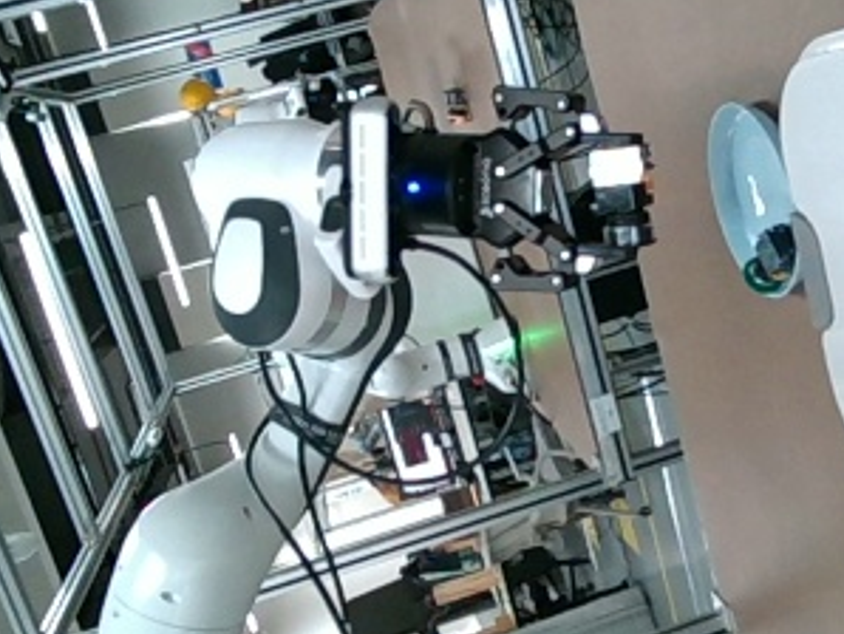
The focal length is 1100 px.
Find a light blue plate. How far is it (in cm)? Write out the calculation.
Pixel: (749, 182)
Opposite edges: (733, 102), (760, 235)
Size in the image = sqrt((760 - 733)**2 + (235 - 102)**2) = 136 px
Physical size ~ 13.0 cm
Depth = focal length * physical size / size in the image = 1100 * 13.0 / 136 = 105.1 cm
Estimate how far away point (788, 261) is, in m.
0.985
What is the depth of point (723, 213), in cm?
110.1
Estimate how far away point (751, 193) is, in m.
1.051
